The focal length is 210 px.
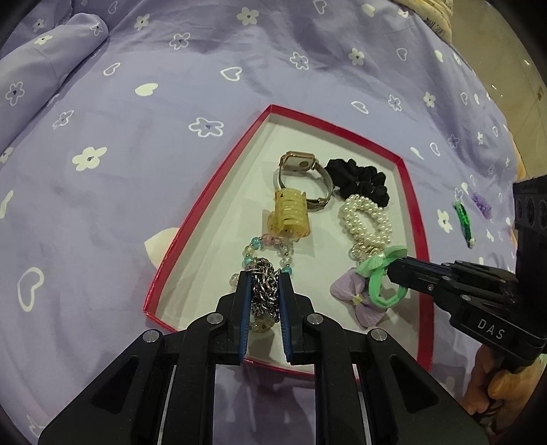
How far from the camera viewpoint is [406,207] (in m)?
0.220

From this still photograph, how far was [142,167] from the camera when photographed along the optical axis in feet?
0.569

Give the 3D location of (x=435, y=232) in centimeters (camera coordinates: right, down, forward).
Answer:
(24.1, 1.0, 22.4)

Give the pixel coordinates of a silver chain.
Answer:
[264,289]

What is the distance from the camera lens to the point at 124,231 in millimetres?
139

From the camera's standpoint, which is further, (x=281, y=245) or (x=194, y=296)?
(x=281, y=245)

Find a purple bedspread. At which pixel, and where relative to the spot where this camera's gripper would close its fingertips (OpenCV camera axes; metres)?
(171, 113), offset (-0.117, -0.177, 0.091)

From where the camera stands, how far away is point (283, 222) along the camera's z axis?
151mm

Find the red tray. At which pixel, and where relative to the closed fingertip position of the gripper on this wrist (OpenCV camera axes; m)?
(413, 205), offset (0.180, -0.058, 0.076)

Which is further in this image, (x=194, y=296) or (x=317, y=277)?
(x=317, y=277)

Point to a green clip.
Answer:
[464, 218]

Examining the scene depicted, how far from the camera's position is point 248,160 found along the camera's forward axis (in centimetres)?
21.8

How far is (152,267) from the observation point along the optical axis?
0.133m

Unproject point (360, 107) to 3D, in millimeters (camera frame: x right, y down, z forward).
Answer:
(182, -222, 322)

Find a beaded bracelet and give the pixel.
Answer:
(254, 244)

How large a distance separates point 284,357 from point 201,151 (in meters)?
0.200

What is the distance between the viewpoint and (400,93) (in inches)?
14.05

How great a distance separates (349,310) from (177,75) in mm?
392

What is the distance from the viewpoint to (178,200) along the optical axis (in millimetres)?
168

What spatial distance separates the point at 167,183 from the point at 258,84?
23.4 centimetres

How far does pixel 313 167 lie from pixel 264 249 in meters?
0.111
